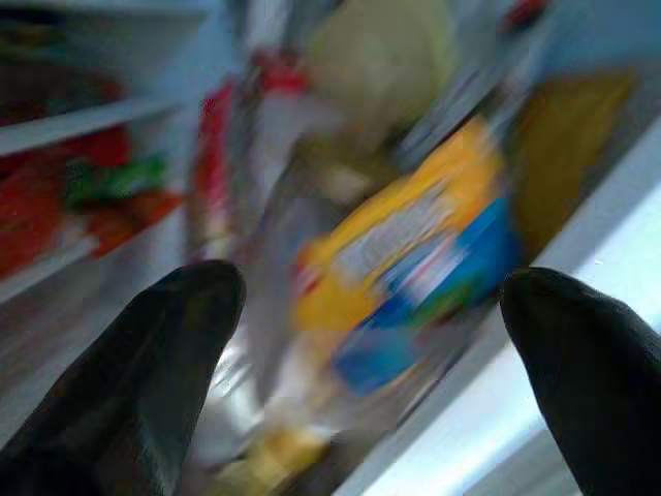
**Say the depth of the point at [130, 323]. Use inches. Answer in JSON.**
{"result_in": 2.6}

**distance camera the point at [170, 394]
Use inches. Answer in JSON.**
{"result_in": 2.6}

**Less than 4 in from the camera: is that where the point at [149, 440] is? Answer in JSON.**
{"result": true}

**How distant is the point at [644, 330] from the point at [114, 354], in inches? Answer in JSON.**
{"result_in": 3.3}

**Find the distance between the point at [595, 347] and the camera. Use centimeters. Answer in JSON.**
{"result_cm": 7.1}

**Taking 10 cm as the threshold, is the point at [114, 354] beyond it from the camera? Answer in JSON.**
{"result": false}

